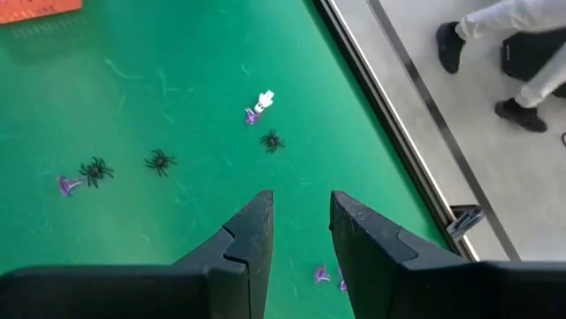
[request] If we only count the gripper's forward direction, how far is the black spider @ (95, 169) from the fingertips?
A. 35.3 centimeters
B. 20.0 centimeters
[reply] B
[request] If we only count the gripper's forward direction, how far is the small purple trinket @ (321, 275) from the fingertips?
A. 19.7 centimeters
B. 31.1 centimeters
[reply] A
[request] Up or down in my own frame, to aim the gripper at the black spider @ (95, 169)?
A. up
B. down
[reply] B
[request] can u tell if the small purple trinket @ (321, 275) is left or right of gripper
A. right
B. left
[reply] A
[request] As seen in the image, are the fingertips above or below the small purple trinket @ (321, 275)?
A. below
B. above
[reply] B
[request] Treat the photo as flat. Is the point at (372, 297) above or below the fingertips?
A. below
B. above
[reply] A
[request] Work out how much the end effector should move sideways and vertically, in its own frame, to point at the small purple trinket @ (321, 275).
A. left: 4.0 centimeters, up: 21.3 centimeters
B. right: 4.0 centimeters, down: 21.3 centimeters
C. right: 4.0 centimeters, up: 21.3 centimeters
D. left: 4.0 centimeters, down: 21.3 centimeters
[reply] B
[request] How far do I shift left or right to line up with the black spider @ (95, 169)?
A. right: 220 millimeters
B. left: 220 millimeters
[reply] B
